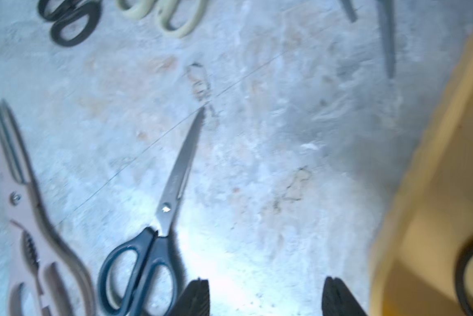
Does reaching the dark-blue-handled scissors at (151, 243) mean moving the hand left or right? My answer: left.
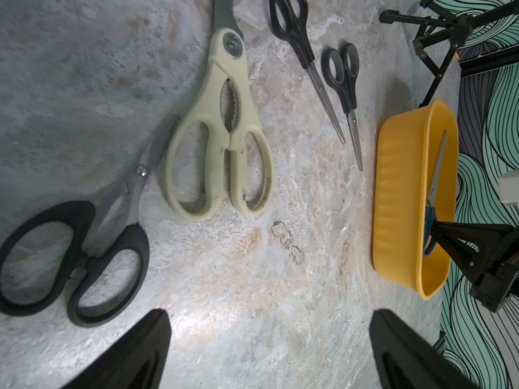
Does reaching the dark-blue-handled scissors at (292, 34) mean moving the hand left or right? My answer: right.
